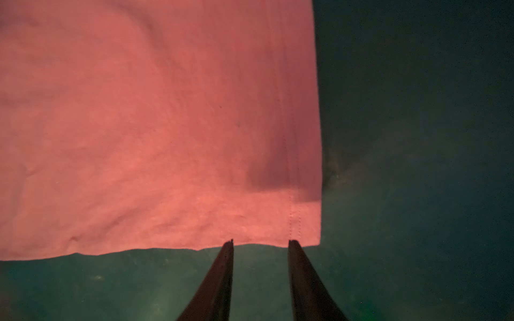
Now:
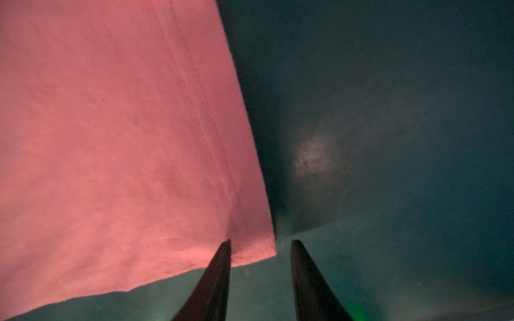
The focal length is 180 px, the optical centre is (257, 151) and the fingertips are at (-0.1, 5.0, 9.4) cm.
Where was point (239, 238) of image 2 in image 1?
[292, 224]
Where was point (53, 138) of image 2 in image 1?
[179, 127]
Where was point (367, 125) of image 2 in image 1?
[413, 151]
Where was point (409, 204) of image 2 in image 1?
[440, 223]
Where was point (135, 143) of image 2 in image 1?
[233, 139]
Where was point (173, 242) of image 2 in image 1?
[239, 218]
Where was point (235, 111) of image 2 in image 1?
[312, 127]
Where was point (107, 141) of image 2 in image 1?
[214, 135]
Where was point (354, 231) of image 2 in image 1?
[387, 238]
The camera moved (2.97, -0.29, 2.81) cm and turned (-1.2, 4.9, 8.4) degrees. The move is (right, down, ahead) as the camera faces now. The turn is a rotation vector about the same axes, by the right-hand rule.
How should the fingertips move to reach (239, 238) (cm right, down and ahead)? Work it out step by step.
In image 1: (292, 224)
Lens distortion: small
With the camera's turn undone = (292, 224) rotated by (1.2, -4.9, -8.4) degrees = (286, 214)
Disparity in x = 286 - 239 = 47 px
Pixels from centre = 286 - 257 = 29 px
Depth = (focal length * move right - pixels from centre * move ahead) / disparity = (180 * 2.97 - 29 * 2.81) / 47 = (534.6 - 81.49) / 47 = 453.11 / 47 = 9.6 cm
Right of the camera ~ -1.0 cm
Down from the camera ~ 4.4 cm
Offset = (right, down, depth) - fingertips = (-1.0, 4.4, 9.6) - (-0.1, 5.0, 9.4) = (-0.9, -0.6, 0.2) cm
Between the fingers? maybe
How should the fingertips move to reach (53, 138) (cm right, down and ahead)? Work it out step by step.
In image 1: (179, 127)
Lens distortion: small
With the camera's turn undone = (179, 127) rotated by (1.2, -4.9, -8.4) degrees = (157, 135)
Disparity in x = 157 - 53 = 104 px
Pixels from centre = 157 - 257 = -100 px
Depth = (focal length * move right - pixels from centre * move ahead) / disparity = (180 * 2.97 - (-100) * 2.81) / 104 = (534.6 - (-281)) / 104 = 815.6 / 104 = 7.8 cm
Right of the camera = (x - centre x) * depth / focal length = (53 - 257) * 7.8 / 180 = -8.8 cm
Down from the camera = (y - centre y) * depth / focal length = (138 - 151) * 7.8 / 180 = -0.6 cm
Offset = (right, down, depth) - fingertips = (-8.8, -0.6, 7.8) - (-0.1, 5.0, 9.4) = (-8.7, -5.6, -1.6) cm
Between the fingers? no
